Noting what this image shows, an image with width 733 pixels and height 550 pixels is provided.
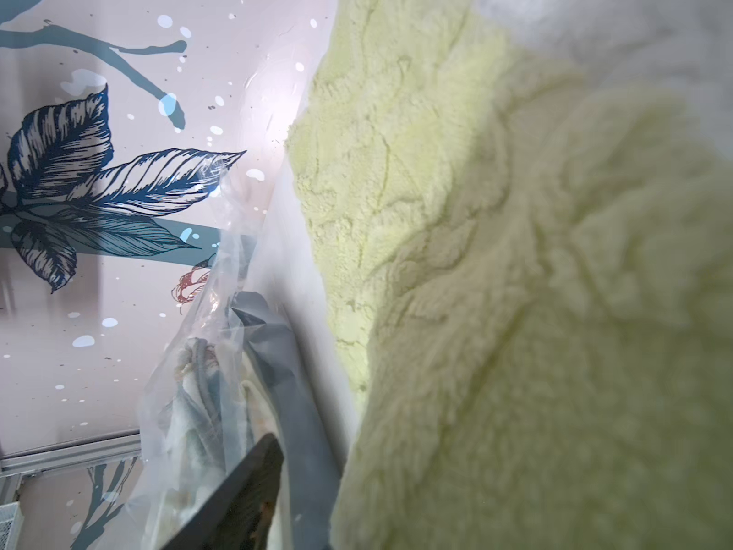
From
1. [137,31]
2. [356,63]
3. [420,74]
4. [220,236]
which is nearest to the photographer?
[420,74]

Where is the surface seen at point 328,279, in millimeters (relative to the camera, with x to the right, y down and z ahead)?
(-29, 3, 246)

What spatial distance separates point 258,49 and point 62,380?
27.21 inches

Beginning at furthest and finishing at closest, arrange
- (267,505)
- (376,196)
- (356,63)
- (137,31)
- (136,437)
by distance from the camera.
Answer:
1. (136,437)
2. (137,31)
3. (356,63)
4. (376,196)
5. (267,505)

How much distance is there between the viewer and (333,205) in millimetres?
232

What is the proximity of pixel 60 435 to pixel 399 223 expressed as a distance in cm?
96.7

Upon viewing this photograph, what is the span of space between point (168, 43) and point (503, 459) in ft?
1.637

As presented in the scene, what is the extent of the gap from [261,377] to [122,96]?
1.221ft

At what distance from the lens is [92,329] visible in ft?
1.924

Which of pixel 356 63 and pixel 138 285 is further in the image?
pixel 138 285

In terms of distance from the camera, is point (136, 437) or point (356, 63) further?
point (136, 437)

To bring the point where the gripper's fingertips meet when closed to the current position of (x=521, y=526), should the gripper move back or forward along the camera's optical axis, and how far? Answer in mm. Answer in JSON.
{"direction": "back", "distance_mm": 26}

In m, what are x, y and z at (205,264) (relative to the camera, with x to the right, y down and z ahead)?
(-0.297, -0.018, 0.584)

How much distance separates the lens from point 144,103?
40.2cm

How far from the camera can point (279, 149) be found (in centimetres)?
48.2

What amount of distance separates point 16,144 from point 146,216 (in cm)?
14.5

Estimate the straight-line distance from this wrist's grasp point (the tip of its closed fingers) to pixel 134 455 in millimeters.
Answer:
989

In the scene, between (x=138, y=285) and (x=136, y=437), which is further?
(x=136, y=437)

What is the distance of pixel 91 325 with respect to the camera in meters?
0.583

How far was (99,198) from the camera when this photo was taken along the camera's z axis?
454 millimetres

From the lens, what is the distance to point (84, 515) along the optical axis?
0.704 m

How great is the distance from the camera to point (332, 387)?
285 mm

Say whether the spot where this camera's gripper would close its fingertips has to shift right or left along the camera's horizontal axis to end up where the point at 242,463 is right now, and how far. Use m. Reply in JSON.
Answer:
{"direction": "left", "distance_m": 0.036}

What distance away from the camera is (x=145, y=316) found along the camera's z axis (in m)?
0.611

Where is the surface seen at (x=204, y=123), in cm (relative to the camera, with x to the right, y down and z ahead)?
(-22.4, -19.7, 43.7)

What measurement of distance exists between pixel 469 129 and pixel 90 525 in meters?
1.028

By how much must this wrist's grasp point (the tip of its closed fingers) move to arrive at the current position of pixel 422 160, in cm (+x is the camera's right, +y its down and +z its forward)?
(2.4, -10.4, 5.9)
